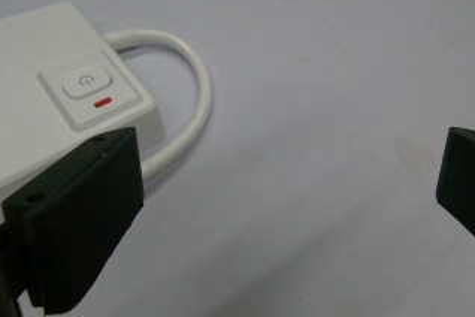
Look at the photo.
| width of the power button (cm) | 2 |
| lens-to-power button distance (cm) | 13 |
